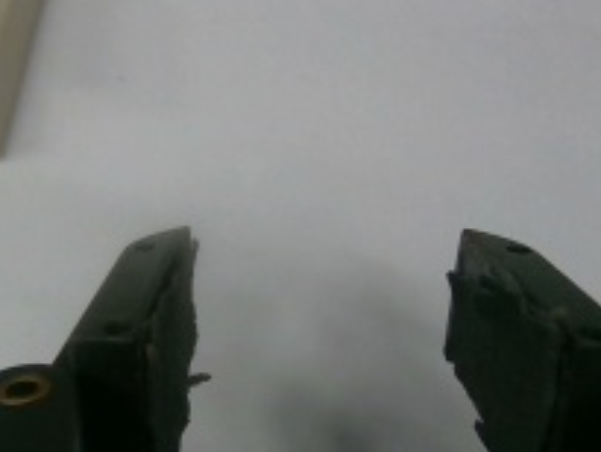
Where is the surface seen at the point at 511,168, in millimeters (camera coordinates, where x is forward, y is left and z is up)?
(173, -55, 15)

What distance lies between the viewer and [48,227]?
160 millimetres

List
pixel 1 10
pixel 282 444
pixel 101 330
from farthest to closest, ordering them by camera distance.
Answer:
pixel 1 10, pixel 282 444, pixel 101 330

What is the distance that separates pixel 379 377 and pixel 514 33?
122mm

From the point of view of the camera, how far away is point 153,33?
202 mm

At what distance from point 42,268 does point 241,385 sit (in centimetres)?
5.8

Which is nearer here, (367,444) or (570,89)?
(367,444)

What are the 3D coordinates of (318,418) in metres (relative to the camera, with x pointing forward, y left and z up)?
(0.133, -0.004, -0.041)

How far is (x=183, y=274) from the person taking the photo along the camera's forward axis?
0.094 meters

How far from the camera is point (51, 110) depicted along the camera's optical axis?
183 millimetres

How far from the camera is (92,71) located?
192 mm

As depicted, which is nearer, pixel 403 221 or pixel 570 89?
pixel 403 221

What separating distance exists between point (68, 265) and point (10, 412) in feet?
0.314

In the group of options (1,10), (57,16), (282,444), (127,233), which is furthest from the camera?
(57,16)

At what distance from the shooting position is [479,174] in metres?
0.172

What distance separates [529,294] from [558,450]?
19mm

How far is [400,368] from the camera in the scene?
140 millimetres

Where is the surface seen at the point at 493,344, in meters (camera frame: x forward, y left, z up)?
(0.087, -0.026, -0.016)

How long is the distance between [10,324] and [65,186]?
4.1 centimetres

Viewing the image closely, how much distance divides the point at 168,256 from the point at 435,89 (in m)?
0.122

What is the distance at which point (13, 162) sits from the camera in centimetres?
17.1

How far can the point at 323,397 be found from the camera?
13.6cm

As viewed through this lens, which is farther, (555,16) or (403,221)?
(555,16)
